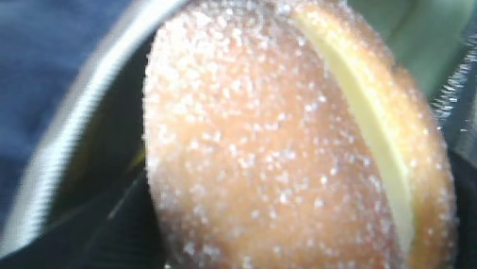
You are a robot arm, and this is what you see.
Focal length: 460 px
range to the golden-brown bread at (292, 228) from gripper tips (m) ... 0.05
